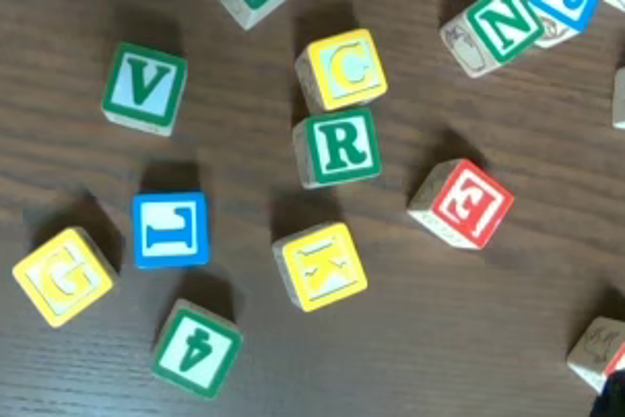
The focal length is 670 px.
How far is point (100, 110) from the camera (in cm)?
30.7
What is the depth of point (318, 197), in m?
0.32
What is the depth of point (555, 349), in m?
0.33
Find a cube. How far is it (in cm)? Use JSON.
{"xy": [62, 273], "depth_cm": 27.1}
